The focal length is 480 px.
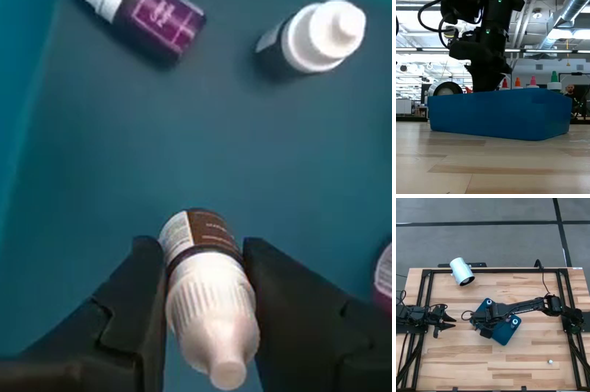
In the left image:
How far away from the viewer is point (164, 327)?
9.0 centimetres

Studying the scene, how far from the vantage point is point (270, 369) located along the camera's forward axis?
88 millimetres

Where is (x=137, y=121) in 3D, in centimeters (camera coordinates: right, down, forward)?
(-1.9, -2.5, 15.6)

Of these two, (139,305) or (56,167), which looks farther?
(56,167)

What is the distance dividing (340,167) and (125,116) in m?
0.077

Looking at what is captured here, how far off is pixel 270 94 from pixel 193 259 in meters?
0.089

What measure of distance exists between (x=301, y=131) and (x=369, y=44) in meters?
0.037

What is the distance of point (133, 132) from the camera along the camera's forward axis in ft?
0.514

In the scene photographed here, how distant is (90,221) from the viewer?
15.9cm

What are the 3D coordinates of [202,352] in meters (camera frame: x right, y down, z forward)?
(0.001, 0.026, 0.080)

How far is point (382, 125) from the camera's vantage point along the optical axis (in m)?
0.171

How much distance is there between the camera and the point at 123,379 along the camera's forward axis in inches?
2.05

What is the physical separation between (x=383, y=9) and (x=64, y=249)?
0.136 meters

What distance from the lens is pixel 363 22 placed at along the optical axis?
0.117 metres

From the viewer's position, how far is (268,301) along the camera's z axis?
8.6 centimetres

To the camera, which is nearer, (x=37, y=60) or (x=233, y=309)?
(x=233, y=309)

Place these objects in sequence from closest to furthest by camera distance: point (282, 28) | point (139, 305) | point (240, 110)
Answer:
point (139, 305)
point (282, 28)
point (240, 110)

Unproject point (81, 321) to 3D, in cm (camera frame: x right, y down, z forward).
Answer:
(-1.6, 1.8, 6.7)

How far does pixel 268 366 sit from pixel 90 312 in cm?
3.6

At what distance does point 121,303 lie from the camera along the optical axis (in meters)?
0.073

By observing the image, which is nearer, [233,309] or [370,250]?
[233,309]

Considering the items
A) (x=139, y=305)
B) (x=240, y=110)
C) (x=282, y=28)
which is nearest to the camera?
(x=139, y=305)

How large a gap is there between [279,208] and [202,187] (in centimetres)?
2.9
